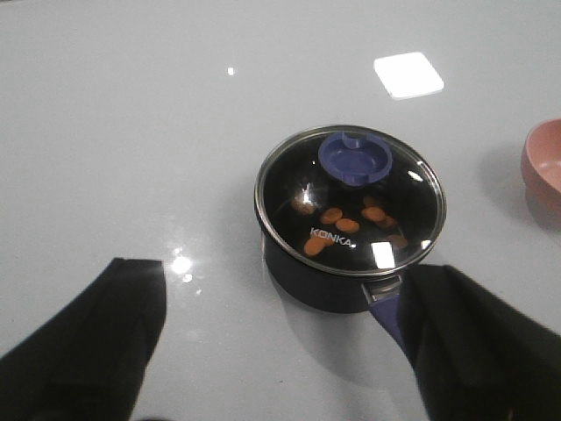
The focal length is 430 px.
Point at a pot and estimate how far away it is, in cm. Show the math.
Position in the image: (382, 214)
Edge pixels: (254, 191), (429, 251)
Span in the image = sqrt((429 - 254)^2 + (251 - 191)^2) = 185 px
Real span: about 15.9 cm
Depth = focal length * real span / span in the image = 430 * 15.9 / 185 = 37.0 cm
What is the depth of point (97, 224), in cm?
47.8
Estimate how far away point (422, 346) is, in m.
0.09
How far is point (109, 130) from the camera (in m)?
0.57
